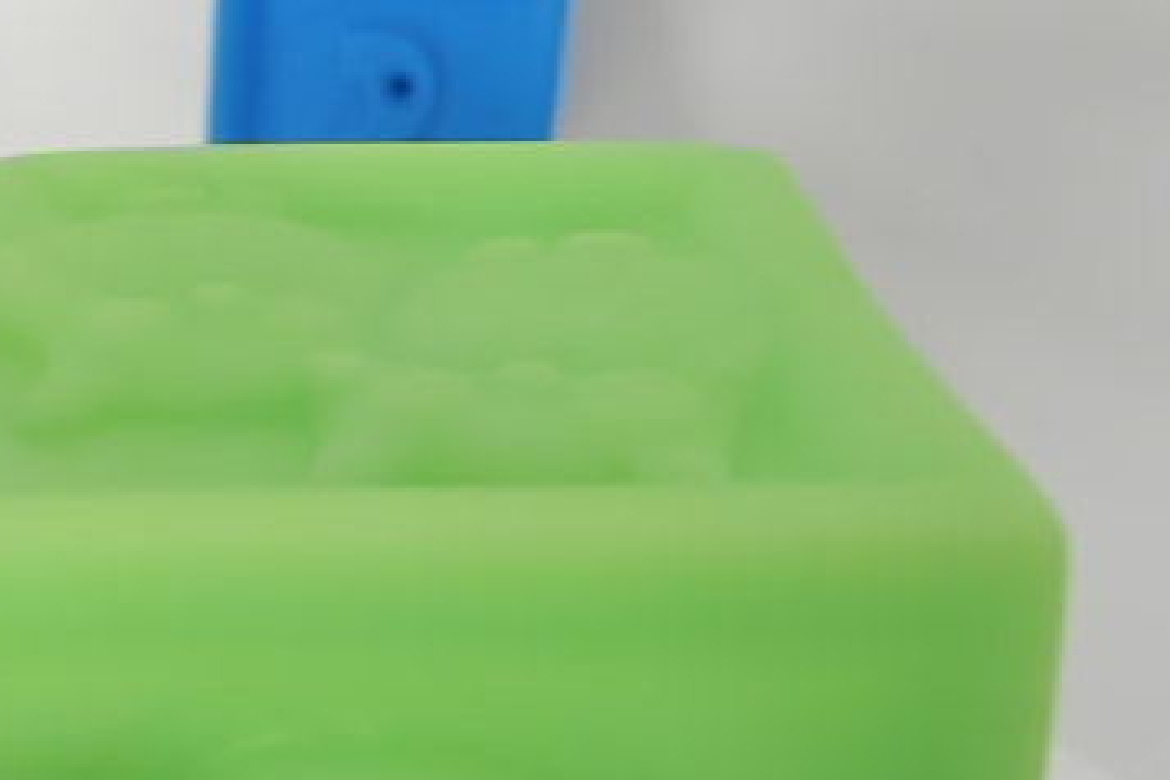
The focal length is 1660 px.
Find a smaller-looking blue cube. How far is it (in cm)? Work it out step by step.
Pixel: (388, 21)
Opposite edges: (213, 11), (563, 33)
Apparent span = √((563 - 213)² + (33 - 11)²) = 351 px
True span ≈ 5.4 cm
Depth = focal length · true span / apparent span = 1660 · 5.4 / 351 = 25.5 cm
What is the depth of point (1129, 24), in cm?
30.6
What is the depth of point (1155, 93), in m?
0.31
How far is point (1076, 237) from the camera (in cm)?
31.7
